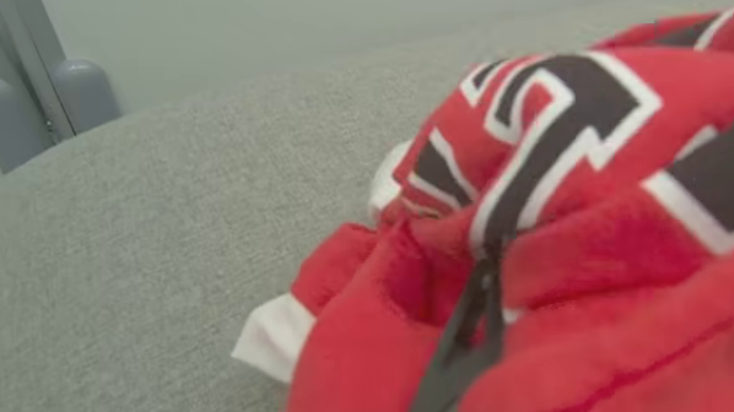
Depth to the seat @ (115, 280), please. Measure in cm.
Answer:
23.8 centimetres
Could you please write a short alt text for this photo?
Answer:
A crumpled red fabric item with bold black and white markings rests on a grey textured surface.
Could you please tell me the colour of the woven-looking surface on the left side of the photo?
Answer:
Grey
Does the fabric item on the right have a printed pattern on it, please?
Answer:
Yes, it does.
